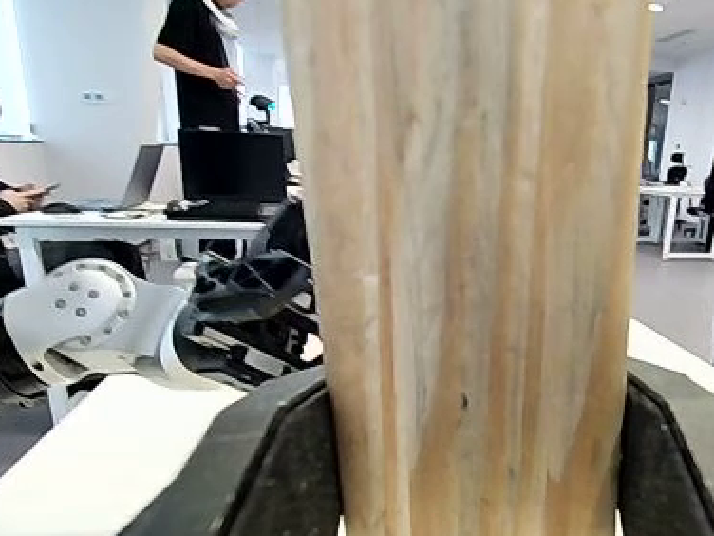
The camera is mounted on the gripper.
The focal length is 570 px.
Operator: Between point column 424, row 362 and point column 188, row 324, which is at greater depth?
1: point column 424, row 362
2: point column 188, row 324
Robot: 2: point column 188, row 324
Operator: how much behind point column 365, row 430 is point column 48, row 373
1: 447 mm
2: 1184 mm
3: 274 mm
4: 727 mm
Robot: 3: 274 mm
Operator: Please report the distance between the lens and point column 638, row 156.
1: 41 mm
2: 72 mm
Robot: 2: 72 mm
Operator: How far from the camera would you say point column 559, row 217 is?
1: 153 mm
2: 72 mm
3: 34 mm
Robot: 2: 72 mm
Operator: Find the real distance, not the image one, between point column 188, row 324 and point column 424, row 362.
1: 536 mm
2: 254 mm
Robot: 2: 254 mm
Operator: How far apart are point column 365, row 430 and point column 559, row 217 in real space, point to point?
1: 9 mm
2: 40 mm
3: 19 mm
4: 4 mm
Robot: 2: 40 mm
